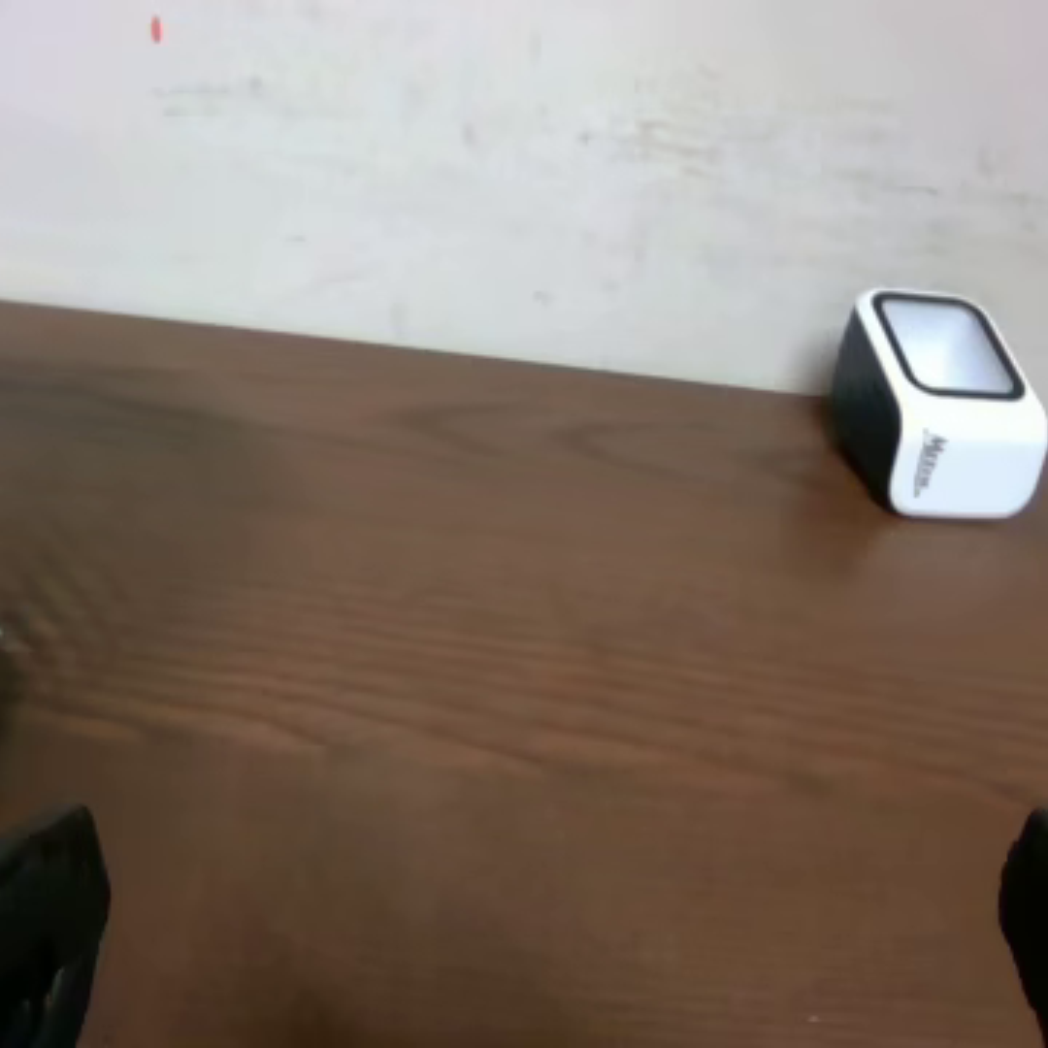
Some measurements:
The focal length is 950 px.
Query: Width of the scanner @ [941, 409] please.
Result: 11.8 centimeters or so.
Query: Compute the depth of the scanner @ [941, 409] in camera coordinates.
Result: Approximately 47.6 centimeters.
